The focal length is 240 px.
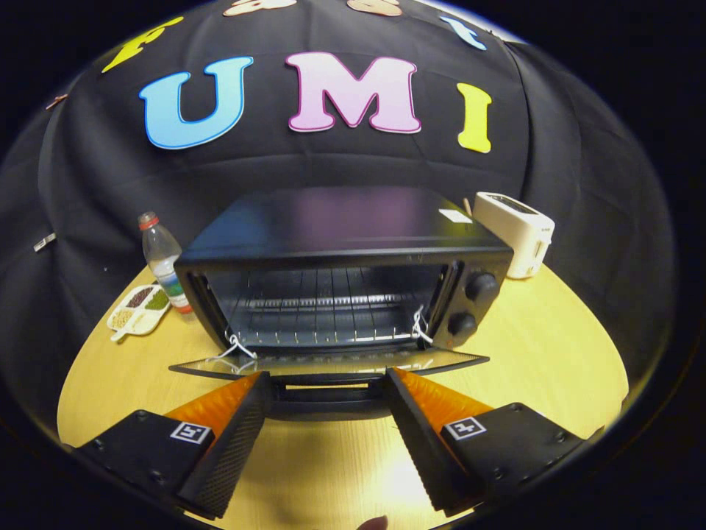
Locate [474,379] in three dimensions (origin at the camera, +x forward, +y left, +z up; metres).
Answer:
(0.272, -0.183, -0.188)

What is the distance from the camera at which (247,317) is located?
31.8 centimetres

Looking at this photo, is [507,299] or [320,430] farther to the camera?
[507,299]

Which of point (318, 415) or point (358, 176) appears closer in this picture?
point (318, 415)

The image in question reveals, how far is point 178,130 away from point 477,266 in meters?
0.718

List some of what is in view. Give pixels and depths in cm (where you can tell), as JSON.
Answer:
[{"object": "wire rack", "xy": [323, 309]}, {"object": "white pop-up toaster", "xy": [514, 231], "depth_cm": 44.4}, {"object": "black toaster oven", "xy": [346, 243], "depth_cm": 20.2}, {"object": "clear plastic bottle", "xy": [166, 261]}, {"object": "wooden table", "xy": [537, 353]}]

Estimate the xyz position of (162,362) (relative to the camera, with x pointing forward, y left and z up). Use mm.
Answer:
(251, 299, -180)

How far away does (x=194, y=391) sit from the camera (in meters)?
0.223

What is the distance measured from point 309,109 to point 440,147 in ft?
1.295

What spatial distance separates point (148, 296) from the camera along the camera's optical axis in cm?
37.6

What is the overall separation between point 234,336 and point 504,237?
595mm

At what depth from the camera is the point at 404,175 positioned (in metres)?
0.626

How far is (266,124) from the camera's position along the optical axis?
0.458m

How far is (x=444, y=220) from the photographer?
0.260 metres

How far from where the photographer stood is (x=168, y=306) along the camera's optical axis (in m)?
0.361

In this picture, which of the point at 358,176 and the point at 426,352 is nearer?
the point at 426,352

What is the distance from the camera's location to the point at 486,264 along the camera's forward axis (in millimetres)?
219

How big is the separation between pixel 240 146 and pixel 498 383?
0.768 m
